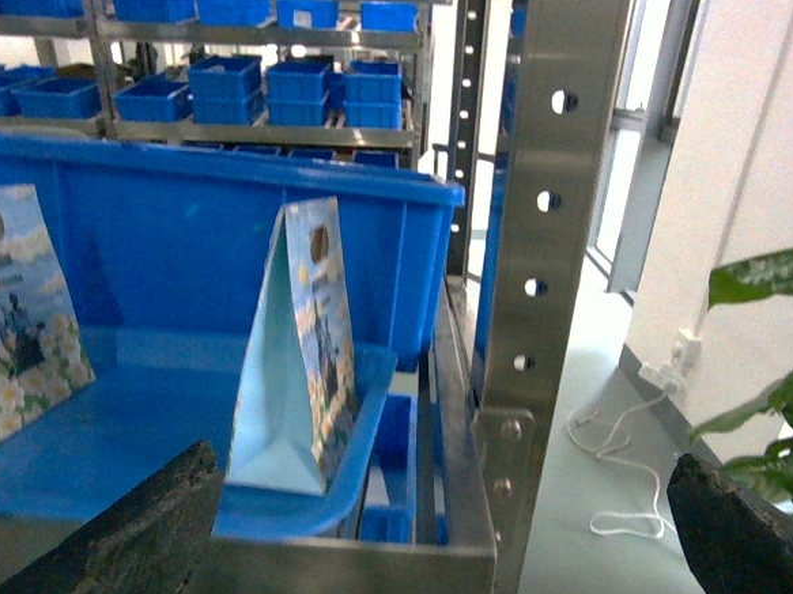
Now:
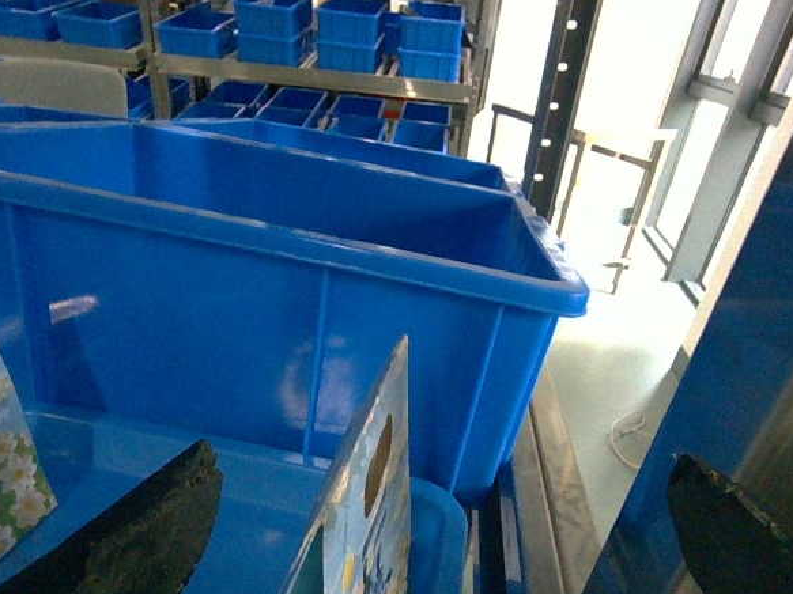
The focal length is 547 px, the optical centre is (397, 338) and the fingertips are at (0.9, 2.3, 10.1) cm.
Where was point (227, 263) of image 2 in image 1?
[210, 193]
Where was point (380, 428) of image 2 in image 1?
[317, 223]
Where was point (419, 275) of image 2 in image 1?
[348, 184]
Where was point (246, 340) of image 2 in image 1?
[226, 253]
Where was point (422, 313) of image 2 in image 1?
[352, 216]
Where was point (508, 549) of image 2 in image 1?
[431, 385]
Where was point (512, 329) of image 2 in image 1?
[416, 223]
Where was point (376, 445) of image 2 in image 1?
[315, 227]
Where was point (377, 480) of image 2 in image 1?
[318, 251]
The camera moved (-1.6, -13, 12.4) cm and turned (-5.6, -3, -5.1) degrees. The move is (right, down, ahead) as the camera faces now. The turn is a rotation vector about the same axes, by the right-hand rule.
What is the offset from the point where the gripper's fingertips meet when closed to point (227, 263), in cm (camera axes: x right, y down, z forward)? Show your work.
Same point in image 1: (210, 193)
Lens distortion: small
Without the rotation = (210, 193) rotated by (5.6, 3, 5.1) degrees = (252, 122)
Disparity in y = 122 - 263 = -141 px
Pixels from centre = 122 - 338 = -216 px
Depth = (focal length * move down - pixels from centre * move ahead) / disparity = (547 * (-13) - (-216) * 12.4) / (-141) = (-7111 - (-2678.4)) / (-141) = -4432.6 / (-141) = 31.4 cm
Right of the camera = (x - centre x) * depth / focal length = (227 - 397) * 31.4 / 547 = -9.8 cm
Down from the camera = (y - centre y) * depth / focal length = (263 - 338) * 31.4 / 547 = -4.3 cm
Offset = (right, down, depth) - fingertips = (-9.8, -4.3, 31.4) - (0.9, 2.3, 10.1) = (-10.7, -6.6, 21.3) cm
Between the fingers? no
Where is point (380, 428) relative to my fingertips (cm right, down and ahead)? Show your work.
Same point in image 1: (317, 223)
Lens distortion: small
Without the rotation = (317, 223) rotated by (5.6, 3, 5.1) degrees = (357, 161)
Disparity in y = 161 - 428 = -267 px
Pixels from centre = 161 - 338 = -177 px
Depth = (focal length * move down - pixels from centre * move ahead) / disparity = (547 * (-13) - (-177) * 12.4) / (-267) = (-7111 - (-2194.8)) / (-267) = -4916.2 / (-267) = 18.4 cm
Right of the camera = (x - centre x) * depth / focal length = (380 - 397) * 18.4 / 547 = -0.6 cm
Down from the camera = (y - centre y) * depth / focal length = (428 - 338) * 18.4 / 547 = 3.0 cm
Offset = (right, down, depth) - fingertips = (-0.6, 3.0, 18.4) - (0.9, 2.3, 10.1) = (-1.5, 0.7, 8.3) cm
Between the fingers? no
